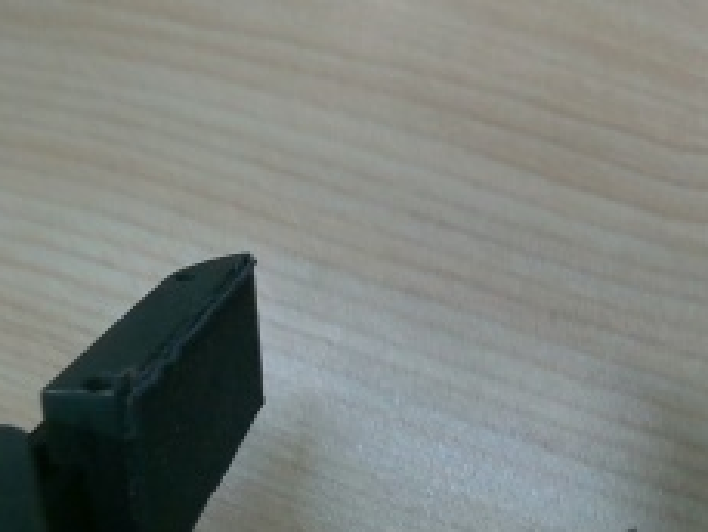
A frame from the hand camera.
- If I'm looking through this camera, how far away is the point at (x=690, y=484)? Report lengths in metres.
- 0.107 metres
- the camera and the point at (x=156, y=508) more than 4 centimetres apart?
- yes
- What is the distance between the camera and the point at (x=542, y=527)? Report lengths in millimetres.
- 107 millimetres
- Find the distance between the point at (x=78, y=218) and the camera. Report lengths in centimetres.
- 14.5 centimetres
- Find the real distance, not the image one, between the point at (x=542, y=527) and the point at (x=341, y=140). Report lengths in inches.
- 3.5 inches
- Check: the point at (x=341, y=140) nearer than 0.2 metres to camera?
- yes
